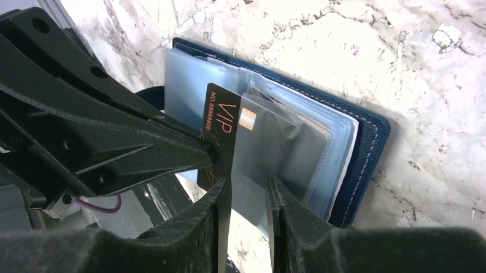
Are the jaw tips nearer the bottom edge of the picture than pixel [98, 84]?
yes

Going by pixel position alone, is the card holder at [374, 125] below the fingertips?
no

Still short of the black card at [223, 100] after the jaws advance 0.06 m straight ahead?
no

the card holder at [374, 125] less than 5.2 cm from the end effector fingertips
no

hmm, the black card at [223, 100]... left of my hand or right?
left

